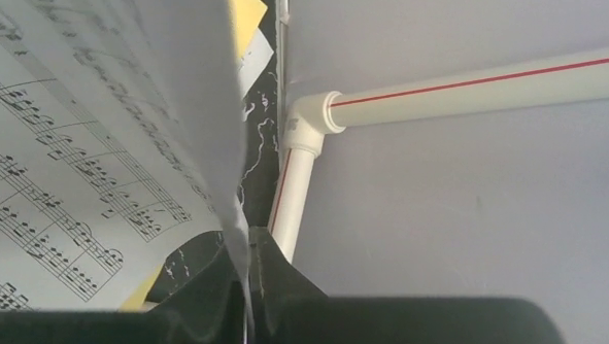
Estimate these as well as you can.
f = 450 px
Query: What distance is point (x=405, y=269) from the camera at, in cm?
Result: Point (x=405, y=269) sits about 34.0 cm away.
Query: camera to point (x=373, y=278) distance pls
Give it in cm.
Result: That's 36.1 cm.
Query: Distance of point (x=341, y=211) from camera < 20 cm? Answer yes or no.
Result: no
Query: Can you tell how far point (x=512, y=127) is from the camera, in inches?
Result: I'd say 11.3 in.
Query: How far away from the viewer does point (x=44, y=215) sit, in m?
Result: 0.197 m.
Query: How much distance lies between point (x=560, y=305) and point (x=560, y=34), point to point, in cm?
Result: It's about 15.6 cm.
